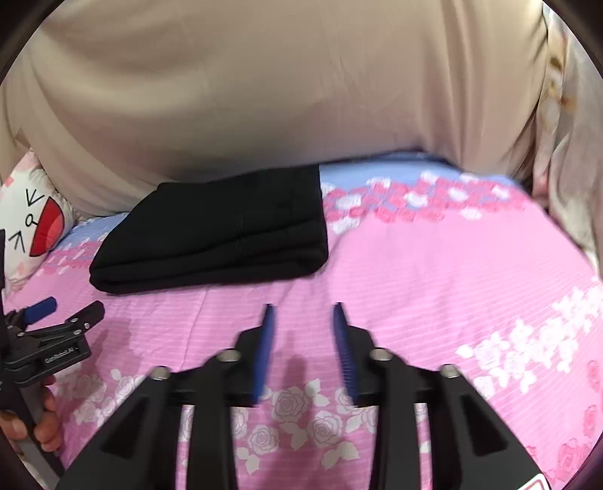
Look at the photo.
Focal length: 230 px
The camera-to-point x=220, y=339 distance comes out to 17.0 centimeters.
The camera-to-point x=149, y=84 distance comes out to 21.9 centimeters.
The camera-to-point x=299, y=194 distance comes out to 23.6 centimeters.
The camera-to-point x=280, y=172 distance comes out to 30.2 centimeters.
